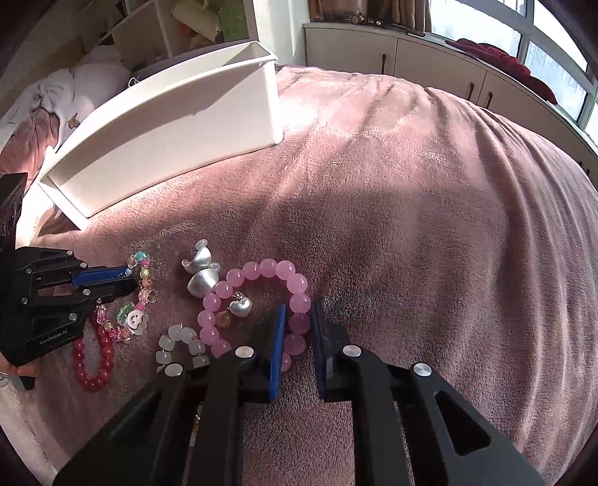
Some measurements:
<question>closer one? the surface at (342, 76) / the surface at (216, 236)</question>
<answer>the surface at (216, 236)</answer>
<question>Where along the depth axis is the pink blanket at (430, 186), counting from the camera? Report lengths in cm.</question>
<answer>roughly 16.2 cm</answer>
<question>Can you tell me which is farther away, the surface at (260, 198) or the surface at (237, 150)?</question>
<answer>the surface at (237, 150)</answer>
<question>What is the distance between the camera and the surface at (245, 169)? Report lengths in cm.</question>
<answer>roughly 19.9 cm</answer>
